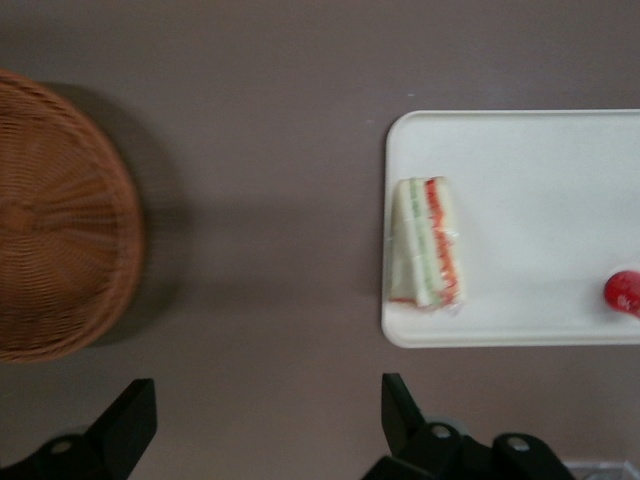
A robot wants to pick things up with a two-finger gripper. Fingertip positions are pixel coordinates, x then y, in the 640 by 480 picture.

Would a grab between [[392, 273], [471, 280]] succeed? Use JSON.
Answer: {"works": true}

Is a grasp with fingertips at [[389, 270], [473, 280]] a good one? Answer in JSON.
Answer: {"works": true}

